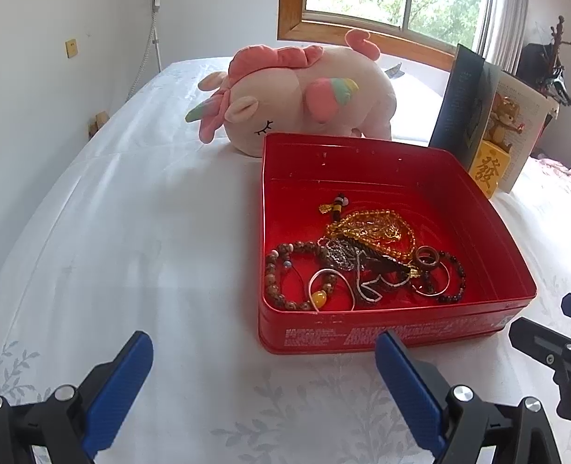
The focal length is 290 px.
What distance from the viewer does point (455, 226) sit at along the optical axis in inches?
12.64

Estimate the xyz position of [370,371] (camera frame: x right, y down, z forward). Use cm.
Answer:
(6.9, 10.8, 19.9)

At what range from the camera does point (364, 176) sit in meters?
0.36

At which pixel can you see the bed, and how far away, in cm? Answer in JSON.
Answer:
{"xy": [123, 255], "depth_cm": 26.6}

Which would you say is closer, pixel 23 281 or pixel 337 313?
pixel 337 313

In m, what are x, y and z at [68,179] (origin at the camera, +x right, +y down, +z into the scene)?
(-0.353, -0.097, 0.367)

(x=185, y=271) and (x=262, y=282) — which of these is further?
(x=185, y=271)

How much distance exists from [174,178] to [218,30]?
148.2 centimetres

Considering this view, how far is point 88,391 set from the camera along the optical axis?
0.06 m

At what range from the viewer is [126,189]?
34.3 cm

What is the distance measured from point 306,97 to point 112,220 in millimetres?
282

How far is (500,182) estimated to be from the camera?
16.58 inches

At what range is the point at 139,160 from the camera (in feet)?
1.29

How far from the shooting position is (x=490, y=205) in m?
0.26

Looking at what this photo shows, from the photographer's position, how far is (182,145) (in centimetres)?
42.3

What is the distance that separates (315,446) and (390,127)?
0.44 metres

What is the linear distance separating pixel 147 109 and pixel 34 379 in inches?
22.72

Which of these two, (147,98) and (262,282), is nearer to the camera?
(262,282)
